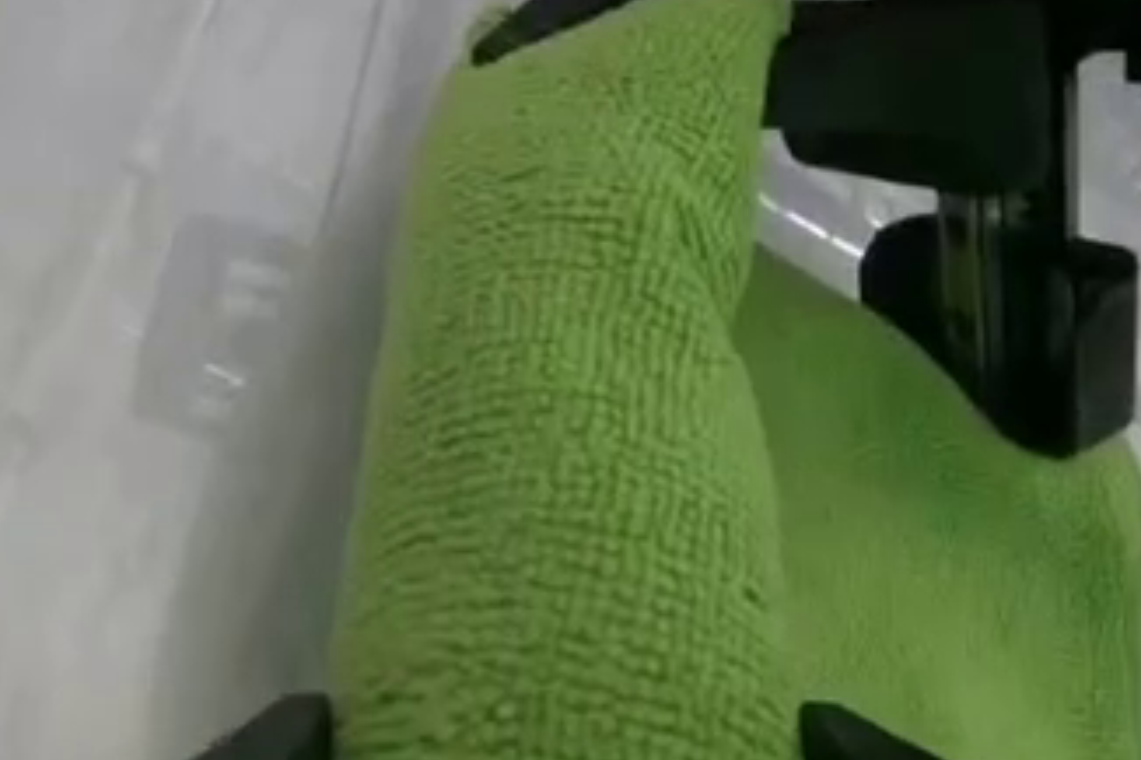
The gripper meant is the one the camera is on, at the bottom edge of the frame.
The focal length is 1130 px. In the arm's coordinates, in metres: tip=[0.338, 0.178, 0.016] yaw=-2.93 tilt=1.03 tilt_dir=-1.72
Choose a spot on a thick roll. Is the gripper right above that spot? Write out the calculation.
Thick roll: at (558, 506)
Where the gripper would land: (564, 735)
Error right in the image ~ -0.009 m
Error up in the image ~ 0.015 m
Image right, in the arm's axes = (cos(yaw), sin(yaw)) = (cos(-2.93), sin(-2.93)) = (-0.978, -0.210)
Image up, in the arm's axes = (-sin(yaw), cos(yaw)) = (0.210, -0.978)
Move = error right * image right + error up * image up = -0.009 * (-0.978, -0.210) + 0.015 * (0.210, -0.978) = (0.012, -0.013) m
Goal = tip + move = (0.338, 0.178) + (0.012, -0.013) = (0.350, 0.165) m
Length of the move = sqrt(0.012**2 + (-0.013)**2) = 0.018 m
Lined up (within 0.02 m)? 0.018 < 0.02, so yes
